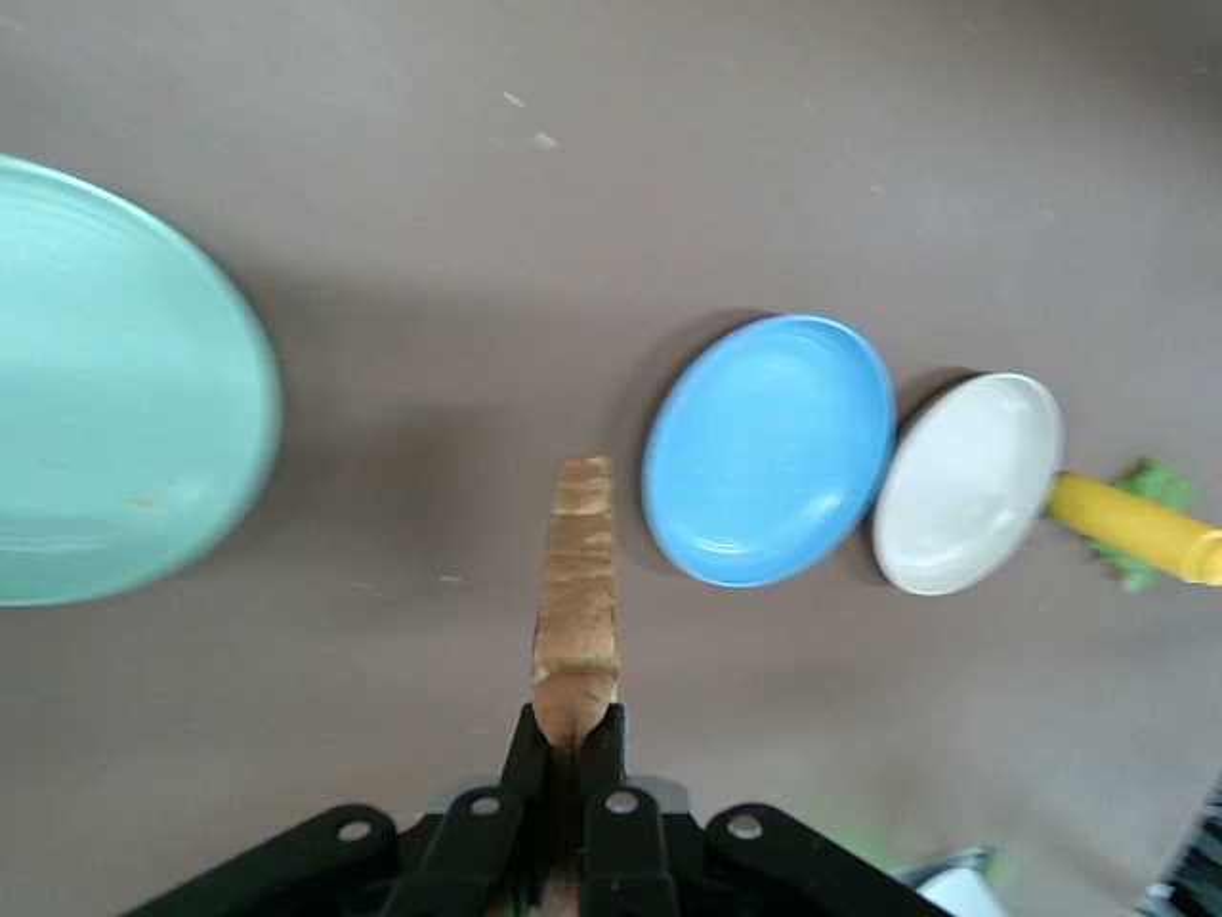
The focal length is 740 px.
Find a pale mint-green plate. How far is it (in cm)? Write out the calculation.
Position in the image: (138, 367)
Endpoints: (140, 211), (140, 583)
Size in the image = 583 - 211 = 372 px
Real size ~ 18.4 cm
Distance from the camera = focal length * real size / size in the image = 740 * 18.4 / 372 = 36.6 cm
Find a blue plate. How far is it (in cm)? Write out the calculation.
Position in the image: (774, 430)
Endpoints: (665, 553), (871, 348)
Size in the image = sqrt((871 - 665)**2 + (553 - 348)**2) = 291 px
Real size ~ 20.0 cm
Distance from the camera = focal length * real size / size in the image = 740 * 20.0 / 291 = 50.9 cm
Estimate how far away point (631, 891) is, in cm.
8.9
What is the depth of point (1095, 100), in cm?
53.5
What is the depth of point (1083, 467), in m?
0.69
